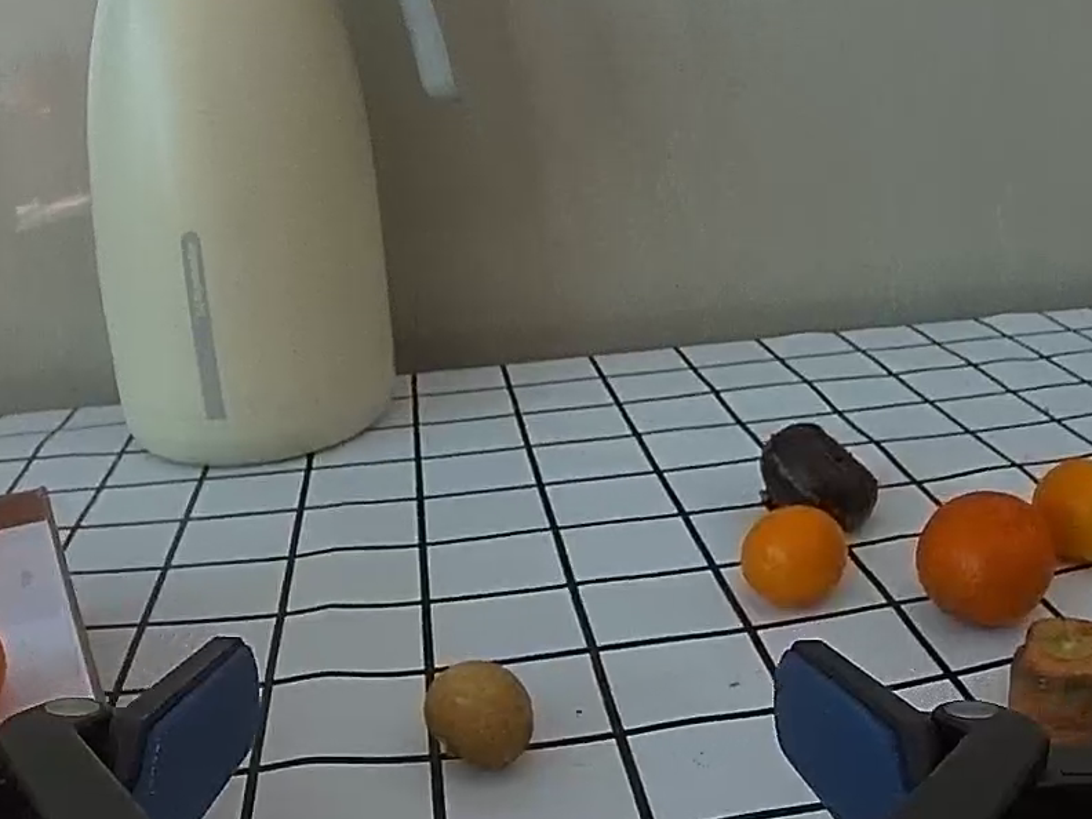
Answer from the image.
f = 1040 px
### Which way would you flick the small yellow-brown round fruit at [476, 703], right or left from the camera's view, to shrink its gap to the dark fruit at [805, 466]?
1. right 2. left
1

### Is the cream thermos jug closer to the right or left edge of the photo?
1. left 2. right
1

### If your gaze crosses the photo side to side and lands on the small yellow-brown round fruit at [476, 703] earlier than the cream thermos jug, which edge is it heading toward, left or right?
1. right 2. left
2

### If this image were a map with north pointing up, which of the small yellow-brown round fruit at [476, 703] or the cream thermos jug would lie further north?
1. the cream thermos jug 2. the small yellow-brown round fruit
1

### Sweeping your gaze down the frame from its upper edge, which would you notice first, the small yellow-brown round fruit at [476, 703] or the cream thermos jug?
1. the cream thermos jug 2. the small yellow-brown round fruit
1

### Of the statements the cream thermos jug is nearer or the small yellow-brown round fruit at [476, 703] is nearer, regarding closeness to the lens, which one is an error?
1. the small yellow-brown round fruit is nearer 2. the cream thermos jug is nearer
2

